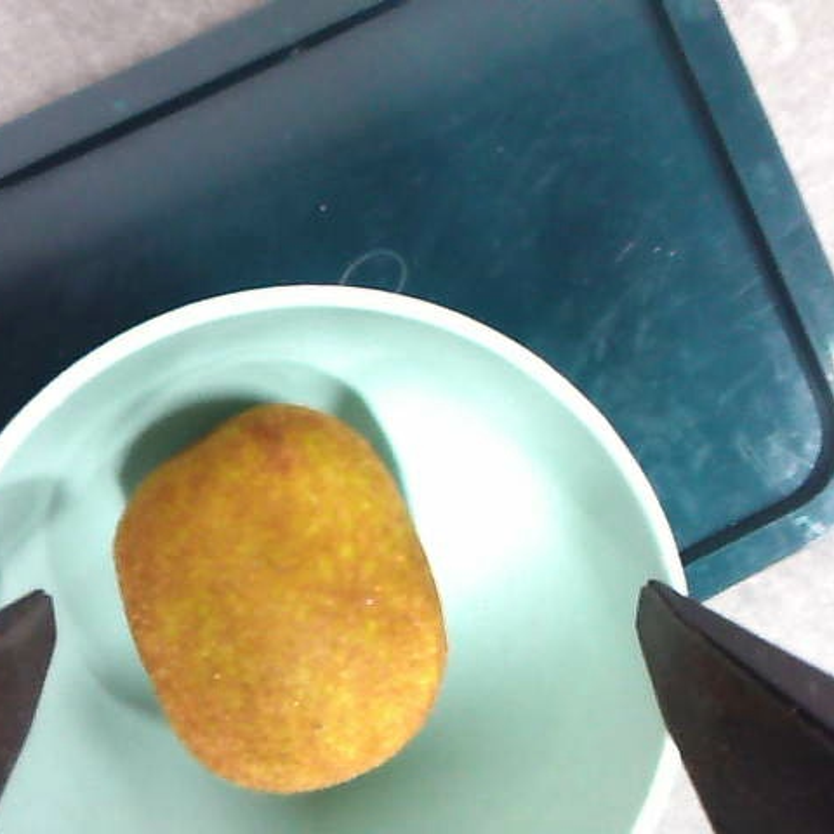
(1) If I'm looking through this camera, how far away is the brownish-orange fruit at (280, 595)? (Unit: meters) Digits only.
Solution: 0.136
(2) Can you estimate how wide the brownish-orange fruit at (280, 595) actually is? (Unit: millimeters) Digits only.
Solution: 56
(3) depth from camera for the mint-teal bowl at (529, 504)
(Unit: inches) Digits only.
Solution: 6.5
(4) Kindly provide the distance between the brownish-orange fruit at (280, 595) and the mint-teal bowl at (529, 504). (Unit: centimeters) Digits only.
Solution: 5.9
